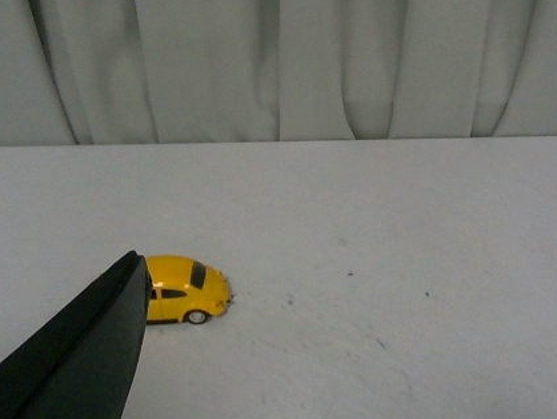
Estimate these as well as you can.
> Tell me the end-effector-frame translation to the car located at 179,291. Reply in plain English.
0.087 m to the left, 0.198 m down and 0.179 m forward, gripper frame.
